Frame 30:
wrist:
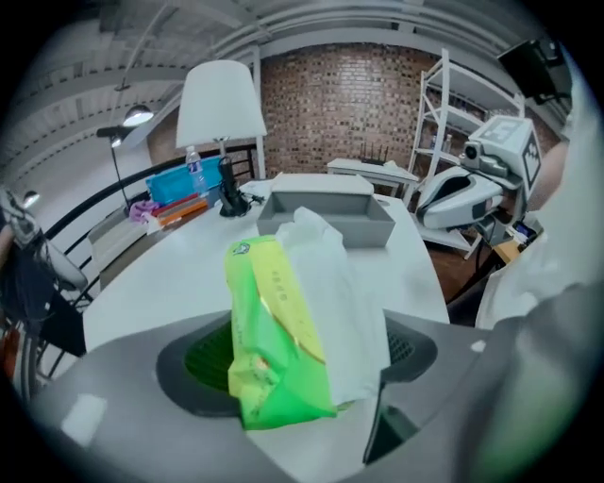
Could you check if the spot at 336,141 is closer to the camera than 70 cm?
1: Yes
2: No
2
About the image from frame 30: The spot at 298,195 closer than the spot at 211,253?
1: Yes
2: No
2
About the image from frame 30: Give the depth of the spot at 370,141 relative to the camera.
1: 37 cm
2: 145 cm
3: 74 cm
2
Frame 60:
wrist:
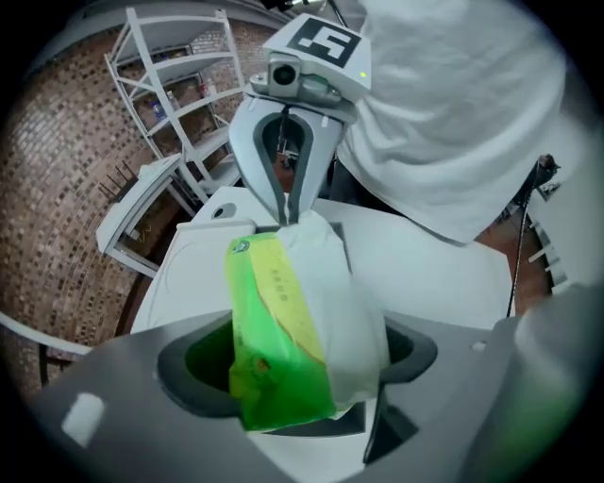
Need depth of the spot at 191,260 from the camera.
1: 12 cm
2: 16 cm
2
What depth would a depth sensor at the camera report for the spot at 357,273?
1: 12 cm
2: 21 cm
2
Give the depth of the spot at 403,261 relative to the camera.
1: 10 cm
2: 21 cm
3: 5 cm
2
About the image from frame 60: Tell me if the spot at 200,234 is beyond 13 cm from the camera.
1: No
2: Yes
2
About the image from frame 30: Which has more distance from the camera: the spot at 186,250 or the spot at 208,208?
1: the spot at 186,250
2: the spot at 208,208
2
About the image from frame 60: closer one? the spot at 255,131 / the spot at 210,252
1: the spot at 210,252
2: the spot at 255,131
2
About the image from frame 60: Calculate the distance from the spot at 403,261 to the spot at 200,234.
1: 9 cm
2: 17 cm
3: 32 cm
3
